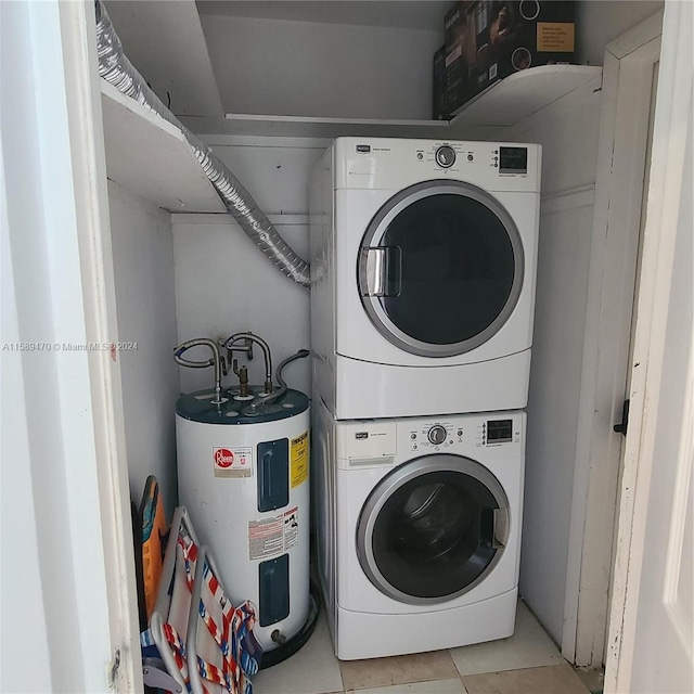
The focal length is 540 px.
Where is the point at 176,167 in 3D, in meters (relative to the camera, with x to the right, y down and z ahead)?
(-0.44, -0.47, 1.40)

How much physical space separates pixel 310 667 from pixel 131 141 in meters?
1.75

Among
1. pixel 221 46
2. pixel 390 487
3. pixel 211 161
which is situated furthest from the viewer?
pixel 221 46

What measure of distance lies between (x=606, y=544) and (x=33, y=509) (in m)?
1.78

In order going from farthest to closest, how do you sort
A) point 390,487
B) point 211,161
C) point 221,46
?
point 221,46 > point 390,487 > point 211,161

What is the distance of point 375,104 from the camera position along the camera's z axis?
2.41 meters

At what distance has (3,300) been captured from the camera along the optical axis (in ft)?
1.89

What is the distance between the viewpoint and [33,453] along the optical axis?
0.62 metres

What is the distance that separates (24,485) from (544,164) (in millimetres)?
1927

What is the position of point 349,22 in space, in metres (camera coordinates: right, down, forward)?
(0.01, -1.40, 2.32)

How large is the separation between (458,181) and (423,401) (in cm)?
70

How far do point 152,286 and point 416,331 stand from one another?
94 cm

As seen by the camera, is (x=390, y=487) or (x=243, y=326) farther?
(x=243, y=326)

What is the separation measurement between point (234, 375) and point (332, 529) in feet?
2.85

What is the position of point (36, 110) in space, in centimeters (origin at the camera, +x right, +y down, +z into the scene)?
(-34, -26, 59)

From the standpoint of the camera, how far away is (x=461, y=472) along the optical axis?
1.81m

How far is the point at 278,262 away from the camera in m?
2.28

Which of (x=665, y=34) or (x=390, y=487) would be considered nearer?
(x=665, y=34)

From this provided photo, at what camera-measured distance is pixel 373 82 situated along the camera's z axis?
2.39 meters

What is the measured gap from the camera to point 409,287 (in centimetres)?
168

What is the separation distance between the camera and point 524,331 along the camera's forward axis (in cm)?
179

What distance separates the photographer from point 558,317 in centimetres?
191

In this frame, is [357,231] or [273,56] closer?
[357,231]
